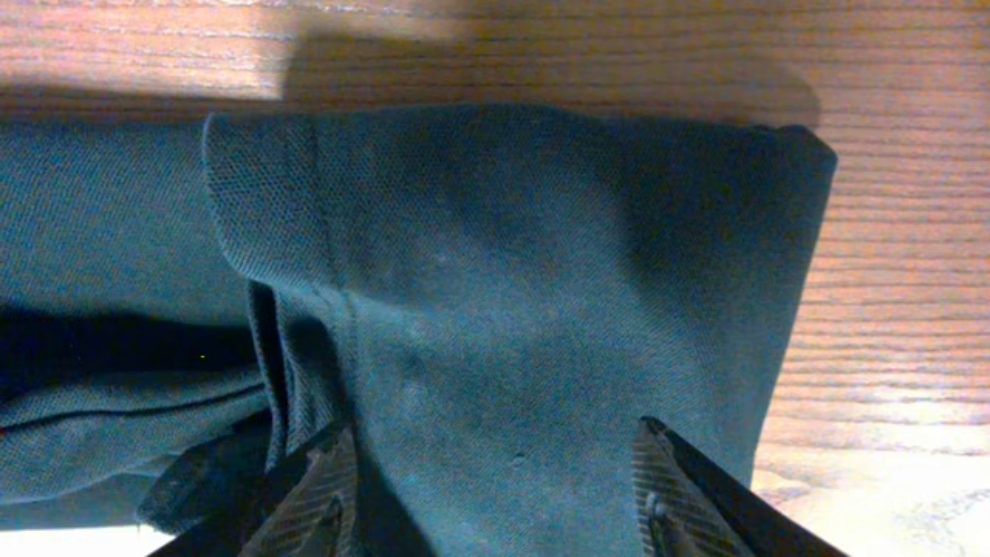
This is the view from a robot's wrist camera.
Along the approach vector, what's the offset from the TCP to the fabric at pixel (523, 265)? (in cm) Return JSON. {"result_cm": 3.6}
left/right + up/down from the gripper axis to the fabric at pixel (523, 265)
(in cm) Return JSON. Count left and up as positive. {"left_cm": -0.8, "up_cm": 2.5}
